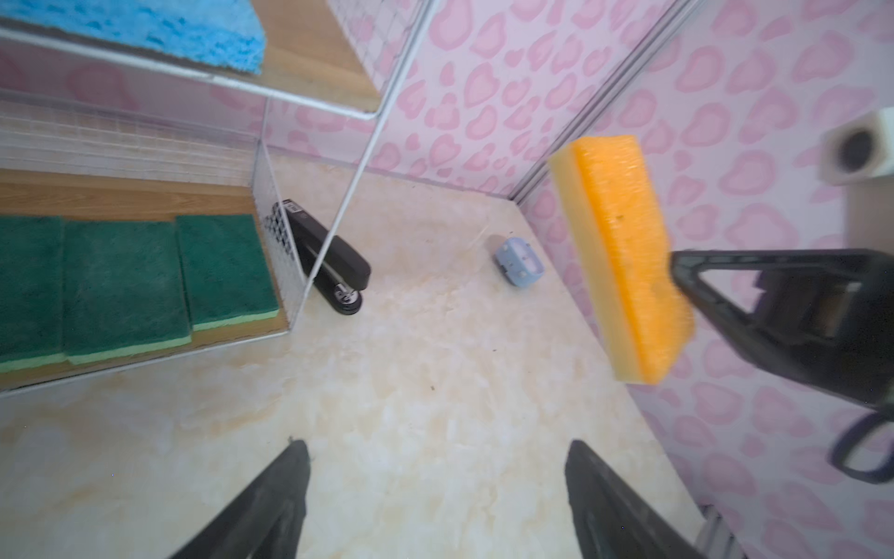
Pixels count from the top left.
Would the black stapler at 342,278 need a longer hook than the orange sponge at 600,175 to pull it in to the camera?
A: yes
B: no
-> A: yes
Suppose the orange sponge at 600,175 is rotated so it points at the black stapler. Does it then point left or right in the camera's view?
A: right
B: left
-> B: left
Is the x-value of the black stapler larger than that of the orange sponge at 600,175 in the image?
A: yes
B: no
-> B: no
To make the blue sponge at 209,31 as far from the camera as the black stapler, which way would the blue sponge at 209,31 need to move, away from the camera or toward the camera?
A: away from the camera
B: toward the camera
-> A: away from the camera
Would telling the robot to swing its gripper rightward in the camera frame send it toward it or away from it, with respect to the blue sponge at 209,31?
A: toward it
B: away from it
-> B: away from it
